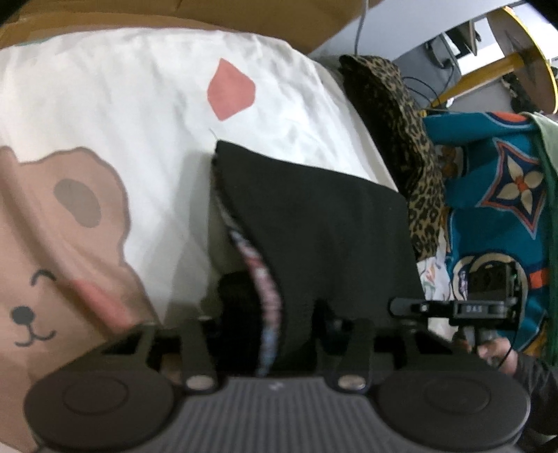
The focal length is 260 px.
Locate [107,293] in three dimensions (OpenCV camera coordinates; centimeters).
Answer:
(-8.9, 2.8, 11.4)

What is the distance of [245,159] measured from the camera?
16.7 centimetres

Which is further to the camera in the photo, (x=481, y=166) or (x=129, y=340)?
(x=481, y=166)

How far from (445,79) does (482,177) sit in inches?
20.35

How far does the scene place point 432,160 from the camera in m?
0.338

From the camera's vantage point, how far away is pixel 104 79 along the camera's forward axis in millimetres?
133

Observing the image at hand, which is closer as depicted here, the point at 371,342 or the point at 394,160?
the point at 371,342

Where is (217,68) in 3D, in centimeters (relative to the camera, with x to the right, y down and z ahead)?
(-5.8, -17.0, 20.9)

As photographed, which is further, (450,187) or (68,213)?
(450,187)

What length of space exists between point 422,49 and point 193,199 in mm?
803

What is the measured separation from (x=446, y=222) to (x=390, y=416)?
0.619 metres

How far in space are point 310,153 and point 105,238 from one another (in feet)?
0.678

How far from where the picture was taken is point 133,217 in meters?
0.133

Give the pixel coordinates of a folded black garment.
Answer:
(314, 223)

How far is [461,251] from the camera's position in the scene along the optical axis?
528mm

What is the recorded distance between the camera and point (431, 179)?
34.6 centimetres

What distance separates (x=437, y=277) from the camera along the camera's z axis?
0.424 metres

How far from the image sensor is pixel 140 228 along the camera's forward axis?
0.135 meters
